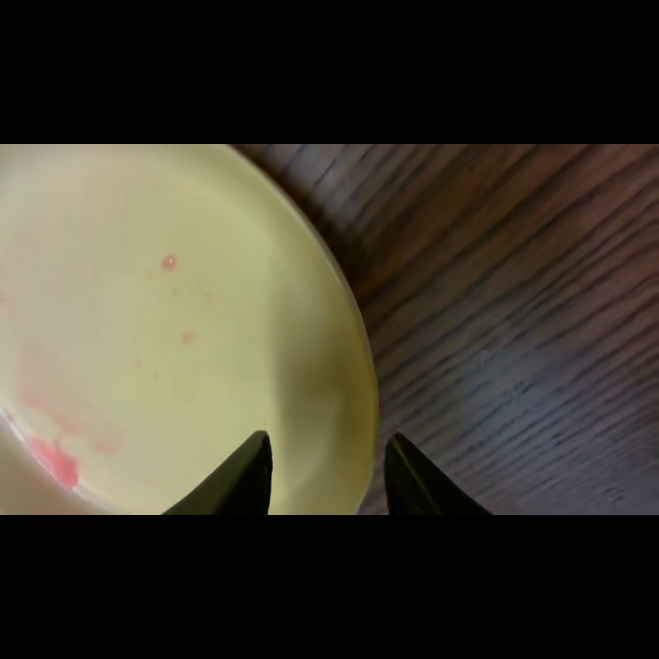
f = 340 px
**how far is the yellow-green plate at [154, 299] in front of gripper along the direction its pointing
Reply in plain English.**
I'd say 41 millimetres.

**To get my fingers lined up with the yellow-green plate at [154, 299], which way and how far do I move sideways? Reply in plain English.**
That's 62 millimetres to the left.

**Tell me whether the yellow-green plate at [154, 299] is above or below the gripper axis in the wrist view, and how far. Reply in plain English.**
Jog 31 millimetres up.

